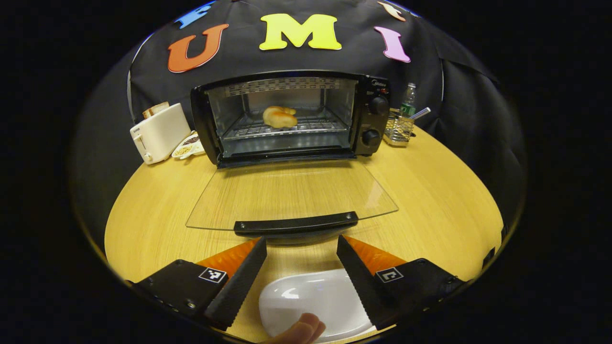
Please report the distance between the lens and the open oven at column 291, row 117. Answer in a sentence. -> The open oven at column 291, row 117 sits 24.4 centimeters from the camera.
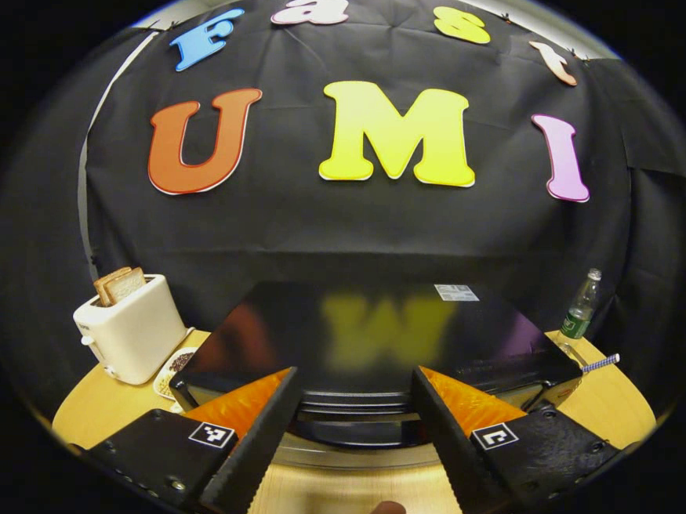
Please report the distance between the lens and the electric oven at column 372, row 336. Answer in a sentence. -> The electric oven at column 372, row 336 sits 18.9 centimeters from the camera.
